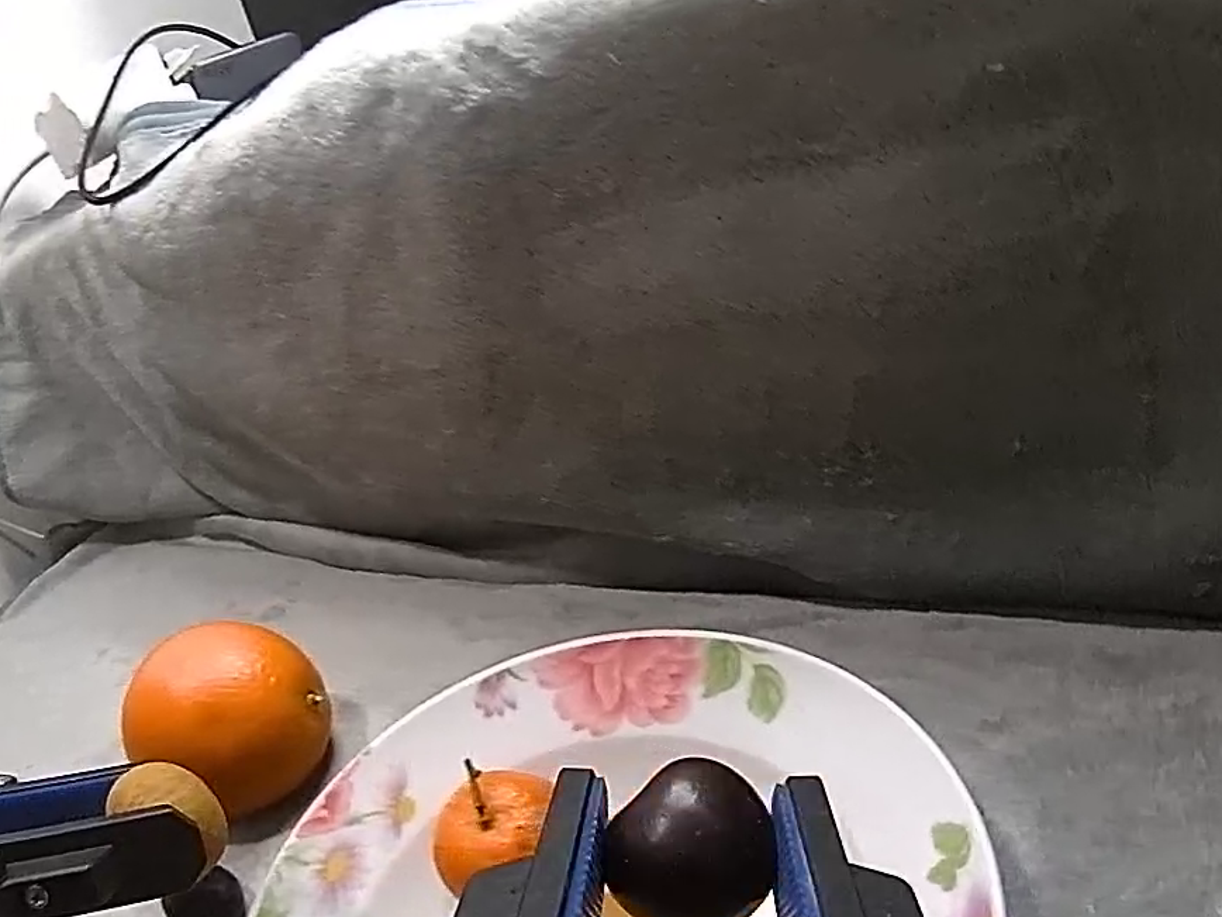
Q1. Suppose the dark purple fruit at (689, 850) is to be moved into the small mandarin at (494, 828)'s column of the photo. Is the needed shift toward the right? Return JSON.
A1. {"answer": "no"}

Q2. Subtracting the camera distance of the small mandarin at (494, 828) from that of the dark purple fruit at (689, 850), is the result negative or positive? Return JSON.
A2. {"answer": "negative"}

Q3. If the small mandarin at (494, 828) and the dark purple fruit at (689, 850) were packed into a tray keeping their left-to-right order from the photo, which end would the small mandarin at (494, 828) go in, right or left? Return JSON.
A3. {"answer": "left"}

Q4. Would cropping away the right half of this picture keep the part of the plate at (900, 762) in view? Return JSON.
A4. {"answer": "no"}

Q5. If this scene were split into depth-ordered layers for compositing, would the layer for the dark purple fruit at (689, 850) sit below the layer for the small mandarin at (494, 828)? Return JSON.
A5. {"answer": "no"}

